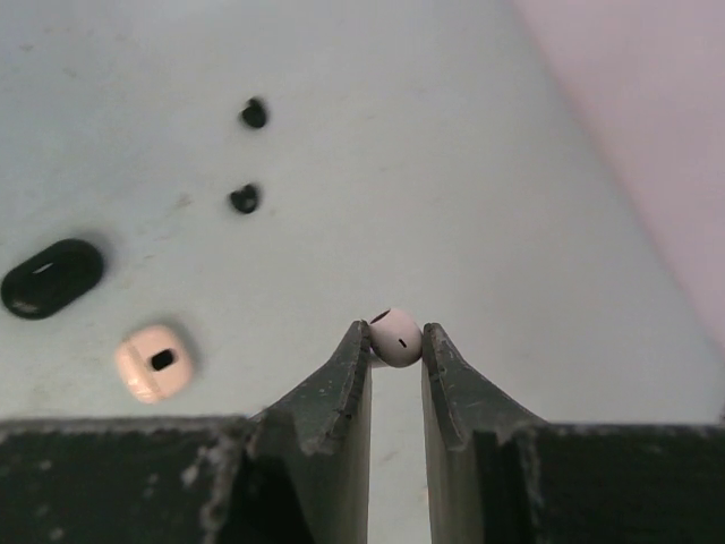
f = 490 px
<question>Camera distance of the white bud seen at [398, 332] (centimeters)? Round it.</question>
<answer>14 cm.</answer>
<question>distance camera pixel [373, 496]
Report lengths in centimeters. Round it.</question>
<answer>43 cm.</answer>
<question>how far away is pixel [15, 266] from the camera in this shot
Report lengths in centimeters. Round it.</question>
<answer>35 cm.</answer>
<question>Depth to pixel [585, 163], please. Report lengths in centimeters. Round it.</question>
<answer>57 cm.</answer>
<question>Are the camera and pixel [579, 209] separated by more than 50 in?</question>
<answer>Nope.</answer>
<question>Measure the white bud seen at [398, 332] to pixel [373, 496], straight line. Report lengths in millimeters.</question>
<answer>340 mm.</answer>
